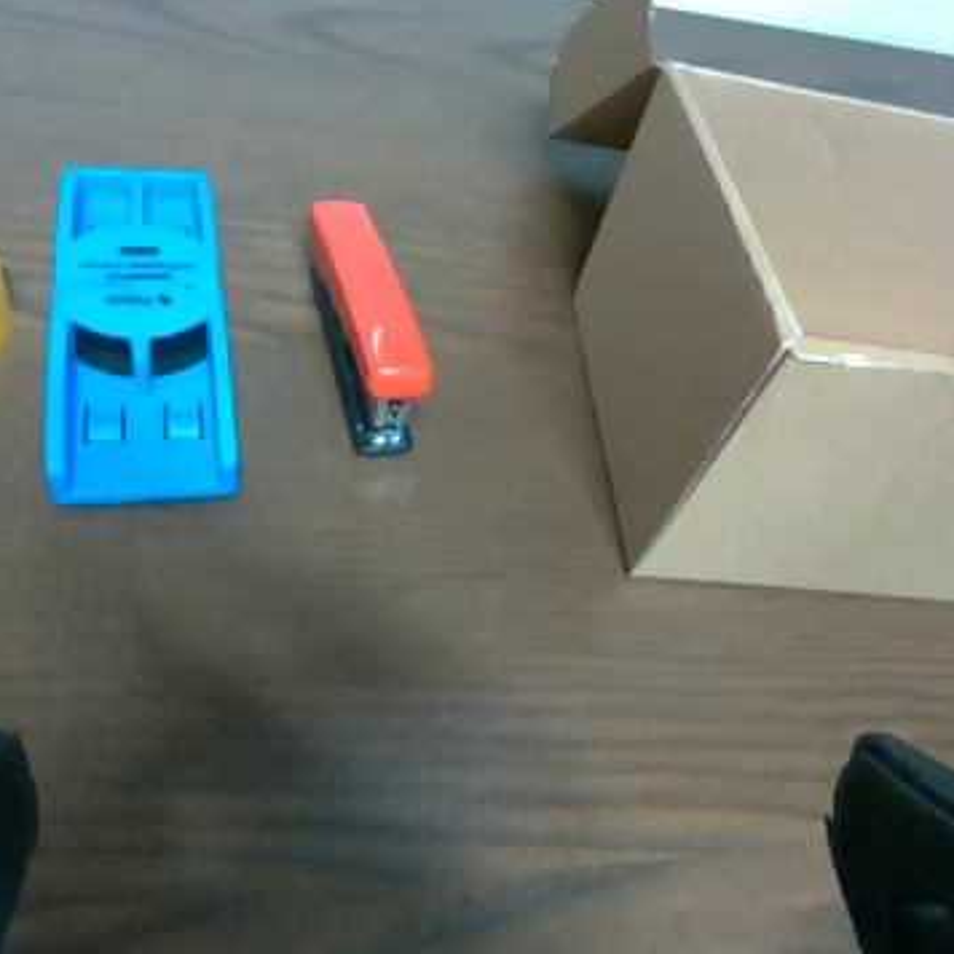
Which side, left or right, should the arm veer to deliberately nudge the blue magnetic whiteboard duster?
left
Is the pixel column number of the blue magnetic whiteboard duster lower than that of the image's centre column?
yes
